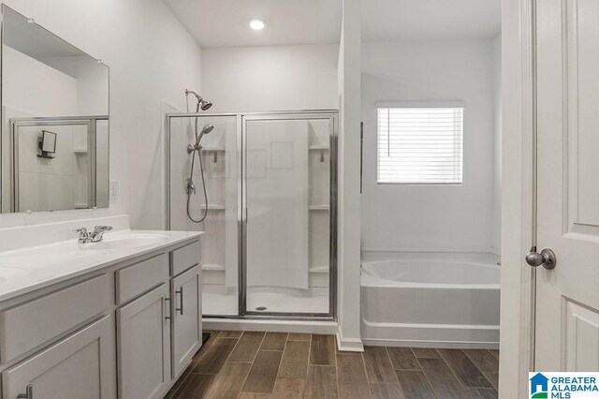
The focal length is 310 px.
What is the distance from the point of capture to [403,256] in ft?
10.4

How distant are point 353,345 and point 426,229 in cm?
152

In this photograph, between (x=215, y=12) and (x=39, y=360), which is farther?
(x=215, y=12)

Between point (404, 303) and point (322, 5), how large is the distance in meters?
2.55

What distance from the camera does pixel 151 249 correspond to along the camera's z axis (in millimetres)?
1448

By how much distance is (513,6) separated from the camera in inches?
43.0

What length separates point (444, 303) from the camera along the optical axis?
2.31 meters

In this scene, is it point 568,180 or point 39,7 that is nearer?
point 568,180

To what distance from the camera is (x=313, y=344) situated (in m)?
2.33

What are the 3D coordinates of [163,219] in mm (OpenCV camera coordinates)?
(-1176, 174, 2643)

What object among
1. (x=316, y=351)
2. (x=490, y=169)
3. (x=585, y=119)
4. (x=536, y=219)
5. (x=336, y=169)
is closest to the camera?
(x=585, y=119)

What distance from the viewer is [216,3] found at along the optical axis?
261cm

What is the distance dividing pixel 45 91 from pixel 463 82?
3415mm

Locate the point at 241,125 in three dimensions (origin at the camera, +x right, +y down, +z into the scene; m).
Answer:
(-0.52, -0.65, 2.70)

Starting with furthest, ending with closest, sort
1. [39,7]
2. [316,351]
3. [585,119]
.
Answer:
1. [316,351]
2. [39,7]
3. [585,119]

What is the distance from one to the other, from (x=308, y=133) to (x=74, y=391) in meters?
2.24

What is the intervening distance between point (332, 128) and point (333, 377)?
1.86m

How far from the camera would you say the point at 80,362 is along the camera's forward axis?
3.48ft

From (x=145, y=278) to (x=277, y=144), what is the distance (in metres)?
1.65

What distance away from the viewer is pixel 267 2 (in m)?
2.60

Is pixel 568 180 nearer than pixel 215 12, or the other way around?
pixel 568 180

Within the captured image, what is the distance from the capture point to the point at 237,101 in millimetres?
3404

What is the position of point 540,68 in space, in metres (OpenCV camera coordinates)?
(0.77, -0.42, 0.98)
